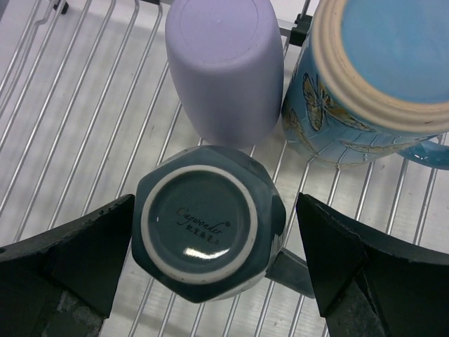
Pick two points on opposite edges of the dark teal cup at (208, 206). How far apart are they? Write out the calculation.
Actual size ≈ 6.3 cm
Edges: (208, 145), (208, 300)
Size in the image = 300 - 145 = 155 px
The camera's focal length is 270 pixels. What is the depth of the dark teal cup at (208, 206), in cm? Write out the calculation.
Distance from the camera = focal length × actual size / size in the image = 270 × 6.3 / 155 = 11.0 cm
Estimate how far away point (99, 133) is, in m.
0.282
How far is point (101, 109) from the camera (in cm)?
28.6
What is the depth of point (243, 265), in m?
0.105
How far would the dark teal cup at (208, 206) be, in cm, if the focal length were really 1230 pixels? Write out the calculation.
Distance from the camera = focal length × actual size / size in the image = 1230 × 6.3 / 155 = 50.0 cm
